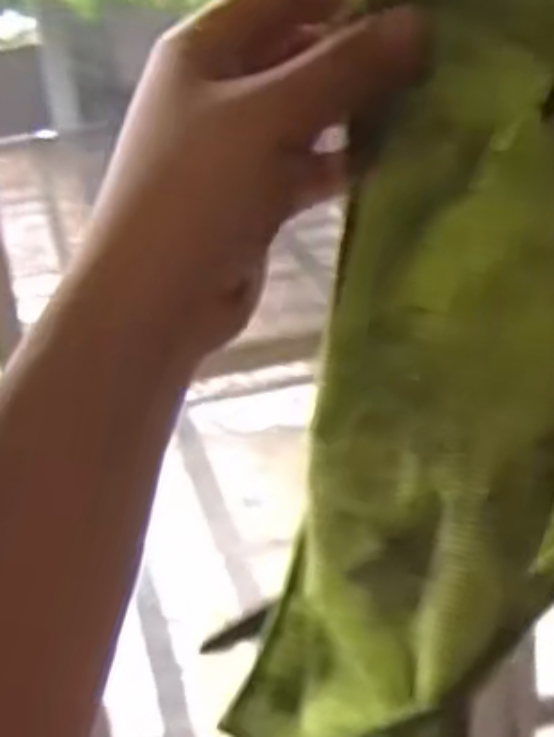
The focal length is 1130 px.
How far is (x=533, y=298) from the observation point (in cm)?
32.0

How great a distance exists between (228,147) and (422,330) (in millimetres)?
85

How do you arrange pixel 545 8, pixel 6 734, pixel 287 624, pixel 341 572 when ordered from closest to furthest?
pixel 6 734
pixel 545 8
pixel 341 572
pixel 287 624

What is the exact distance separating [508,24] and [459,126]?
3.0cm

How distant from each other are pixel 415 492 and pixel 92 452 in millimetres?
95

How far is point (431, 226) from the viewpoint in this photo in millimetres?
337

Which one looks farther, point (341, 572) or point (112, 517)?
point (341, 572)

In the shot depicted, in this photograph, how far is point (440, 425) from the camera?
0.327 metres

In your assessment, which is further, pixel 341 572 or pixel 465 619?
pixel 341 572

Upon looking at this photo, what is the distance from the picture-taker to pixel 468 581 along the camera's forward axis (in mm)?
314

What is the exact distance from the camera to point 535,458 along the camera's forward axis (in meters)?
0.313

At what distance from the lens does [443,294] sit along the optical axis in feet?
1.102

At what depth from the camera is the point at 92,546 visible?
0.987 ft

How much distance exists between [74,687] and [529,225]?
181 mm

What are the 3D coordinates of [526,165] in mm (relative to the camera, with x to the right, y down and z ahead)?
(72, -58, 330)

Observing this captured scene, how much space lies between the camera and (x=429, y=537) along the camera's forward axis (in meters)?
0.327

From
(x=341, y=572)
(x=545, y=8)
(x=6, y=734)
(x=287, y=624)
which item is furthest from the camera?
(x=287, y=624)

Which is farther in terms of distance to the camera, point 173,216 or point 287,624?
point 287,624

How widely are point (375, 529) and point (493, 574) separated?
4.0 cm

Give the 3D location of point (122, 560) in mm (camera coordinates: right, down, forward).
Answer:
(-43, 53, 311)

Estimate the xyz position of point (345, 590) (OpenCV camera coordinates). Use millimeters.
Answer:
(21, 70, 352)

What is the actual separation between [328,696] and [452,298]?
137mm

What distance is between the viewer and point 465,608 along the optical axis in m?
0.315
